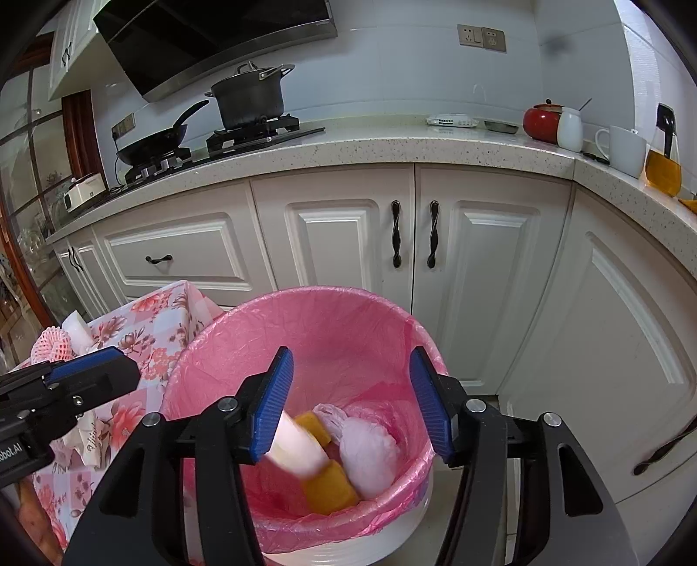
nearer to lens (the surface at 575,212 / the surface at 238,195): surface at 575,212
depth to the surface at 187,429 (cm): 6.4
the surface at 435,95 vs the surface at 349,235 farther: surface at 435,95
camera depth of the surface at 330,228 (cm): 47.9
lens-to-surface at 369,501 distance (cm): 11.4
